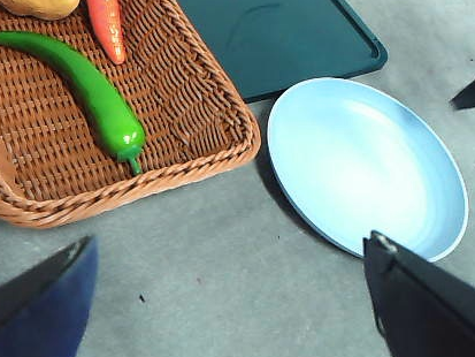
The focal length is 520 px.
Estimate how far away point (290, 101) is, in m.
0.495
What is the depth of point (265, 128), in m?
0.485
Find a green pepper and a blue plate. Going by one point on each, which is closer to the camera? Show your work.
Green pepper: pixel (79, 83), depth ≈ 40.1 cm
Blue plate: pixel (407, 213), depth ≈ 47.9 cm
Depths: 40.1 < 47.9
Closer: green pepper
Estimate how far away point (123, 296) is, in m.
0.347
